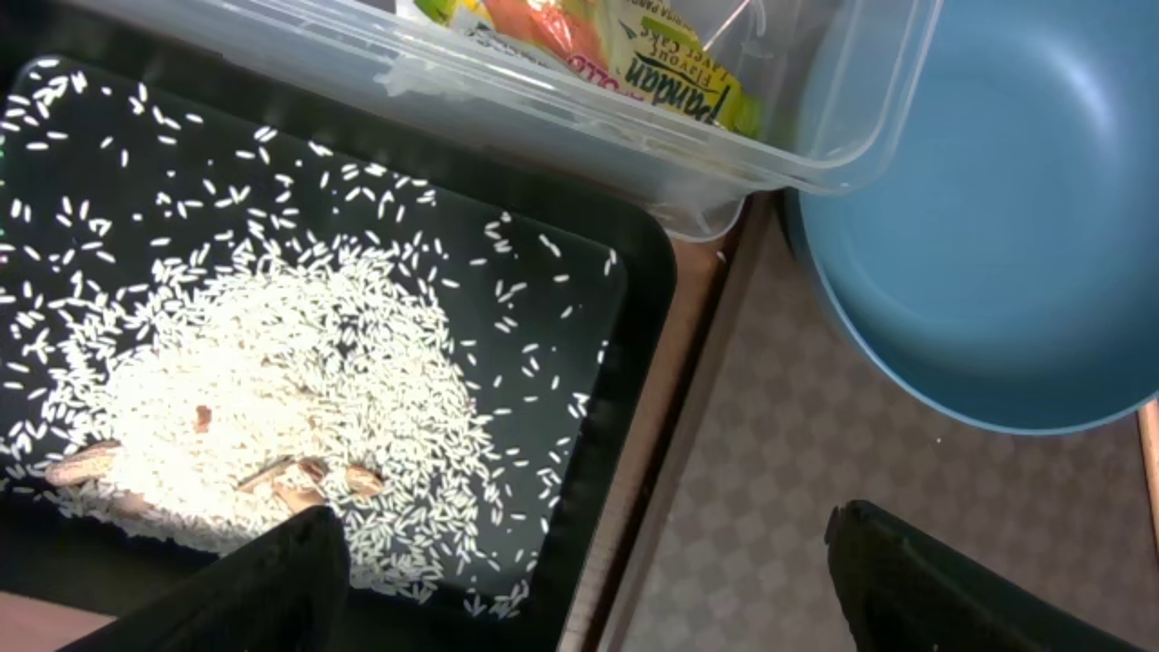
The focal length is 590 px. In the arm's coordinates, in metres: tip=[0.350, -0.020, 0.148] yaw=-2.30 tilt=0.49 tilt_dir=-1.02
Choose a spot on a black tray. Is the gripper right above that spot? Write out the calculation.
Black tray: at (75, 564)
Going straight down, the gripper lands at: (526, 412)
Offset right in the image ≈ -0.168 m
Offset up in the image ≈ -0.055 m
Image right, in the arm's axes = (cos(yaw), sin(yaw)) = (cos(-2.30), sin(-2.30)) = (-0.666, -0.746)
Image up, in the arm's axes = (-sin(yaw), cos(yaw)) = (0.746, -0.666)
Move = offset right × image right + offset up × image up = -0.168 × (-0.666, -0.746) + (-0.055) × (0.746, -0.666) = (0.071, 0.162) m
Goal = tip + move = (0.350, -0.020) + (0.071, 0.162) = (0.421, 0.142) m
Distance to move = √(0.071² + 0.162²) = 0.177 m
Lined up (within 0.02 m)? 0.177 ≥ 0.02, so no
